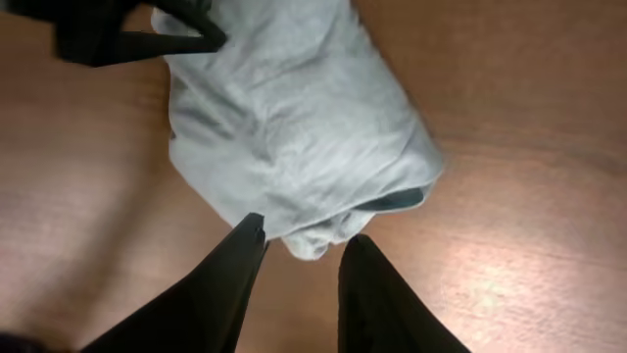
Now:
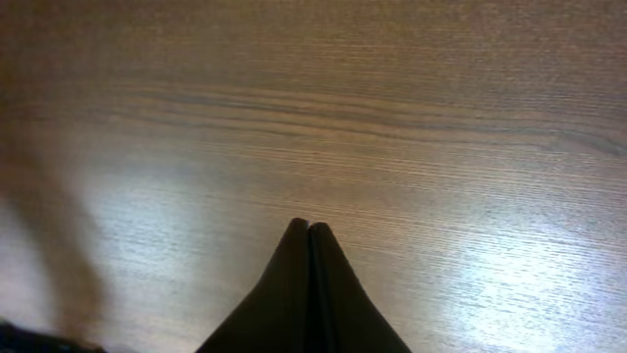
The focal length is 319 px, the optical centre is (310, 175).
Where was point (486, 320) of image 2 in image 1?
[481, 331]
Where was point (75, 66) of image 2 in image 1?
hidden
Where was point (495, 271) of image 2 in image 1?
[493, 282]
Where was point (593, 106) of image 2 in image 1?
[597, 126]
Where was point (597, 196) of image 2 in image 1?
[595, 213]
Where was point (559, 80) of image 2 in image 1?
[567, 99]
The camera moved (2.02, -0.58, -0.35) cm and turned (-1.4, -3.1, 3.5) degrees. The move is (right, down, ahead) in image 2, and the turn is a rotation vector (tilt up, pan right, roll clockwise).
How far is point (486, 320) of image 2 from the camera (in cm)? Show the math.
Match in image 1: (481, 331)
Lens distortion: small
Corrected for the turn = (481, 331) rotated by (1.4, 3.1, -3.5) degrees = (511, 315)
Shift in x = 511 - 486 = 25 px
Pixels from centre = 511 - 310 = 201 px
Depth = (focal length * move right - pixels from centre * move ahead) / shift = (319 * 2.02 - 201 * (-0.35)) / 25 = (644.38 - (-70.35)) / 25 = 714.73 / 25 = 28.6 cm
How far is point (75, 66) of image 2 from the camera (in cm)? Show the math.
Match in image 1: hidden, so can't triangulate
Depth by eye ~ 30.7 cm
